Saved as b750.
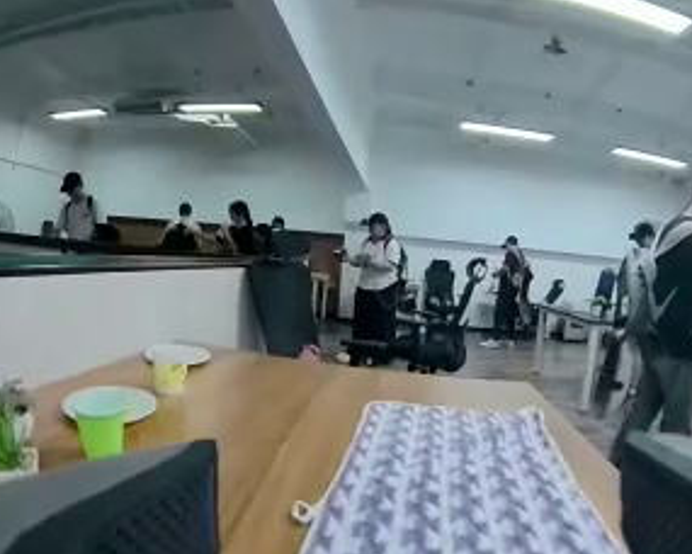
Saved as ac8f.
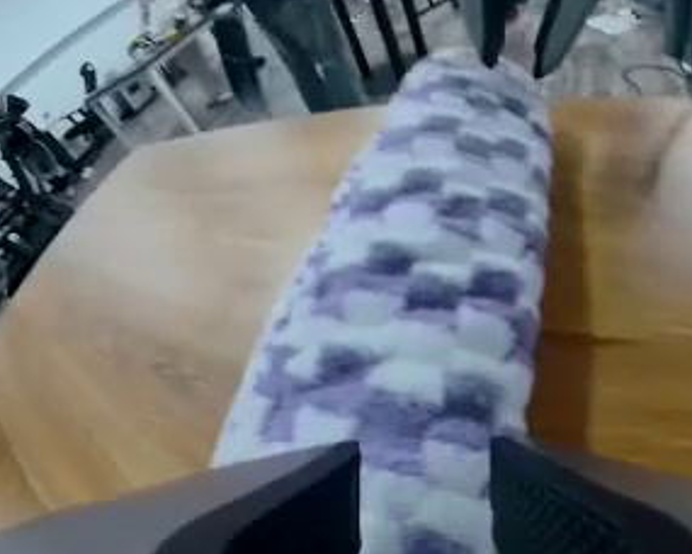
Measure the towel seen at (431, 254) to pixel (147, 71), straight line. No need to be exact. About 2.9 m.
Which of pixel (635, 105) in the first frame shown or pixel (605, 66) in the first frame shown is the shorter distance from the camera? That would be pixel (605, 66) in the first frame shown.
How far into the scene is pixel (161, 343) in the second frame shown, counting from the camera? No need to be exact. Estimated at 0.3 m.
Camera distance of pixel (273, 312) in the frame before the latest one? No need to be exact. Estimated at 1.6 m.
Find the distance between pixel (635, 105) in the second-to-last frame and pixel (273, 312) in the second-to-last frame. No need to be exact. My estimate is 5.1 m.
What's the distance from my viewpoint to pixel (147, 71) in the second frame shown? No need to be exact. Roughly 2.2 m from the viewpoint.
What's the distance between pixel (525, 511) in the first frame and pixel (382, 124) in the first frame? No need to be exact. Approximately 5.5 m.
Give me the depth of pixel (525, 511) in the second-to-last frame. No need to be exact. 0.4 m or so.
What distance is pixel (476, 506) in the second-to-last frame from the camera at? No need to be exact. Approximately 0.4 m.
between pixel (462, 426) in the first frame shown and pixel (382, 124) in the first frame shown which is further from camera Pixel (382, 124) in the first frame shown lies farther out.
